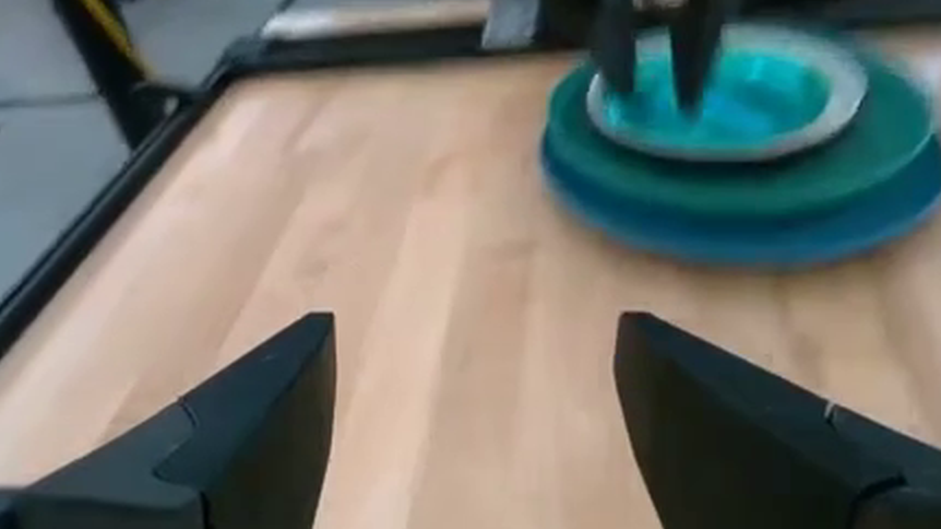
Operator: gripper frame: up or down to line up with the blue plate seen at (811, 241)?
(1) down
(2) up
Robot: 1
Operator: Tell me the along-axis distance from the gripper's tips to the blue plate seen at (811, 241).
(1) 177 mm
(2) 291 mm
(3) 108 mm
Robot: 2
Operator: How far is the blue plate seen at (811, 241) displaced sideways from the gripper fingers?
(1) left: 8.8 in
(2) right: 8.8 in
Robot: 2
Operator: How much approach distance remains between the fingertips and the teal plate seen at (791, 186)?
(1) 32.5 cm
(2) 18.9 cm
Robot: 1
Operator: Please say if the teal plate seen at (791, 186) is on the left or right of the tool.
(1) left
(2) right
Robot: 2
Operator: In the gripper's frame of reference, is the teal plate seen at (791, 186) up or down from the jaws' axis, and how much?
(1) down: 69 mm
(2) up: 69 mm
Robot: 1
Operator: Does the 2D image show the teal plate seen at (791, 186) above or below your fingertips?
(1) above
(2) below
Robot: 1
